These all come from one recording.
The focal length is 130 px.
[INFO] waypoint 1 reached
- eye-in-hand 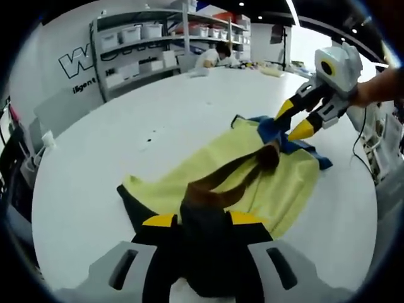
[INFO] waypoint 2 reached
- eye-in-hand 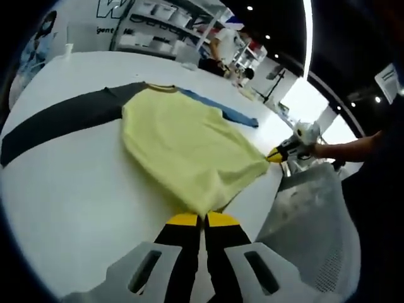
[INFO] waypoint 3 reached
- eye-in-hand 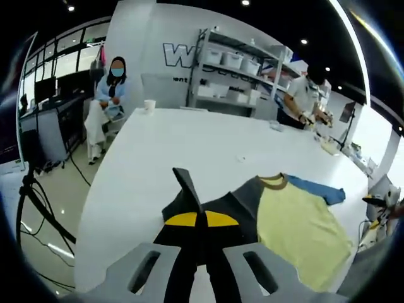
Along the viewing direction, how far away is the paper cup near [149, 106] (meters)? 0.673 m
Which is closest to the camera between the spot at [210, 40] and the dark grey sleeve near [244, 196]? the dark grey sleeve near [244, 196]
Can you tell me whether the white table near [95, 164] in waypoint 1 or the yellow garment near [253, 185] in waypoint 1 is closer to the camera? the yellow garment
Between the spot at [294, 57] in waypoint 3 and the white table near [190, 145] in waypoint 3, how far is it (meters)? 4.149 m
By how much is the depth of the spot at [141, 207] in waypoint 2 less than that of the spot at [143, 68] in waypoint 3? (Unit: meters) 1.709 m
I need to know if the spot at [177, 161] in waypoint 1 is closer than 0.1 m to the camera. no
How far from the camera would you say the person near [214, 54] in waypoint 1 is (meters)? 1.266 m
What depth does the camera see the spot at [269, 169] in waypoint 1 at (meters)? 0.195 m
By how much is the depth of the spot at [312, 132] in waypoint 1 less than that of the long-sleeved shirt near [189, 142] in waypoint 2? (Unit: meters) 0.110 m
